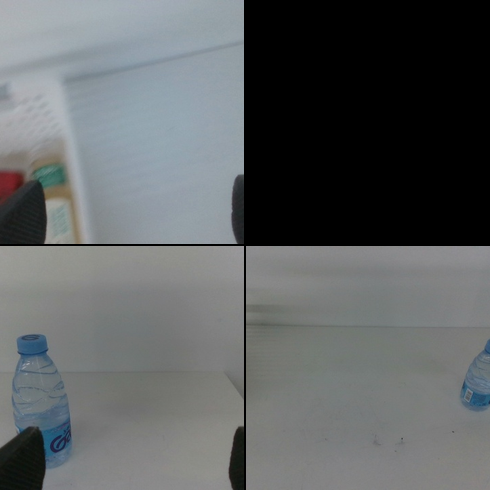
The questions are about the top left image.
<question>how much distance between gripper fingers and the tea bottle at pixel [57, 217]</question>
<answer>about 0.253 metres</answer>
